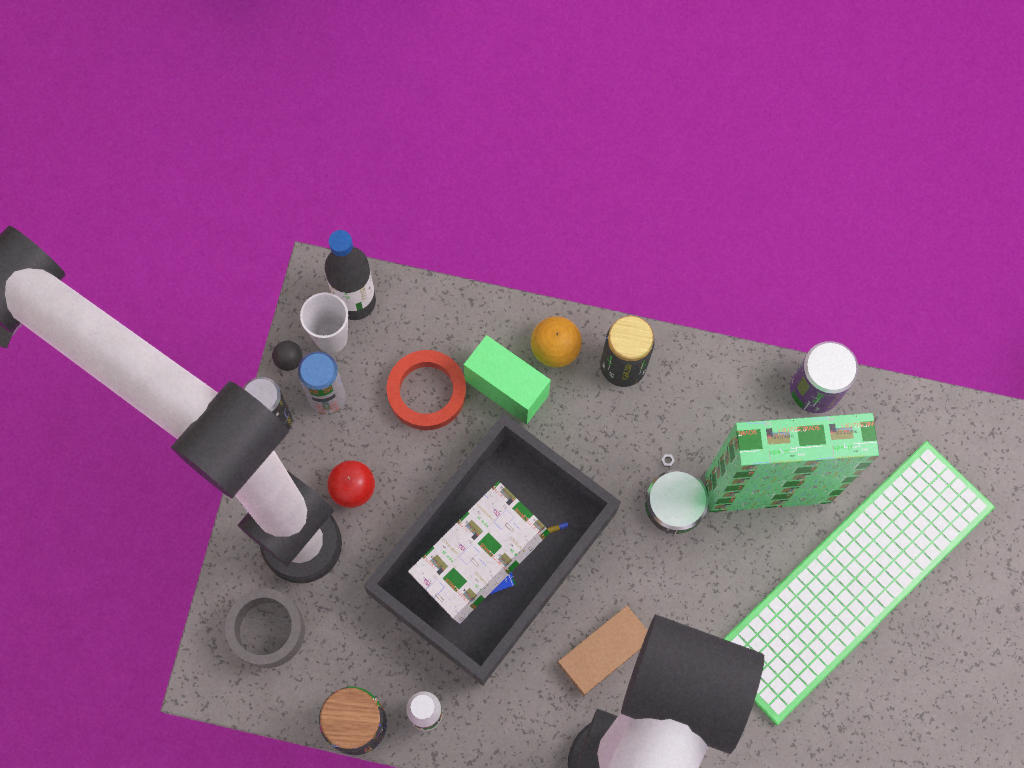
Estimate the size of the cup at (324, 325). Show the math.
Actual size ≈ 8.2 cm
Edges: (324, 293), (324, 351)
Apparent size = 351 − 293 = 58 px
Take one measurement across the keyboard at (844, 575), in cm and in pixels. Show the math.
Actual size ≈ 12.7 cm
Edges: (817, 548), (885, 616)
Apparent size = √((885 − 817)² + (616 − 548)²) = 96 px
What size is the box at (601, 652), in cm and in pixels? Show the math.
Actual size ≈ 11.9 cm
Edges: (570, 678), (639, 622)
Apparent size = √((639 − 570)² + (678 − 622)²) = 89 px
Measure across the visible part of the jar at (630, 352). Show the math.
Actual size ≈ 6.2 cm
Edges: (605, 344), (649, 358)
Apparent size = √((649 − 605)² + (358 − 344)²) = 46 px
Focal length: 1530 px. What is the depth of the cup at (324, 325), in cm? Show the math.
Depth = focal length × actual size ÷ apparent size = 1530 × 8.2 ÷ 58 = 216.3 cm
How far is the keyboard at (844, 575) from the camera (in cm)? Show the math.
Depth = focal length × actual size ÷ apparent size = 1530 × 12.7 ÷ 96 = 202.4 cm
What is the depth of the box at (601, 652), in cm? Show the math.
Depth = focal length × actual size ÷ apparent size = 1530 × 11.9 ÷ 89 = 204.6 cm
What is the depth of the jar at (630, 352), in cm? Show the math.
Depth = focal length × actual size ÷ apparent size = 1530 × 6.2 ÷ 46 = 206.2 cm
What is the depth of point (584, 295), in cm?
301.1
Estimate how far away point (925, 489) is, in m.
2.12
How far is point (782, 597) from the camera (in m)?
2.08
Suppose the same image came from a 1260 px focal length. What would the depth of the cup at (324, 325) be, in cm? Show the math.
Depth = focal length × actual size ÷ apparent size = 1260 × 8.2 ÷ 58 = 178.1 cm
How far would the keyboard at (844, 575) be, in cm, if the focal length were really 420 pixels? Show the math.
Depth = focal length × actual size ÷ apparent size = 420 × 12.7 ÷ 96 = 55.6 cm
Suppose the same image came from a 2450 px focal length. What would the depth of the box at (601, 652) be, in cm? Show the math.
Depth = focal length × actual size ÷ apparent size = 2450 × 11.9 ÷ 89 = 327.6 cm
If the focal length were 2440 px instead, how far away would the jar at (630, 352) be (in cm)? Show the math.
Depth = focal length × actual size ÷ apparent size = 2440 × 6.2 ÷ 46 = 328.9 cm
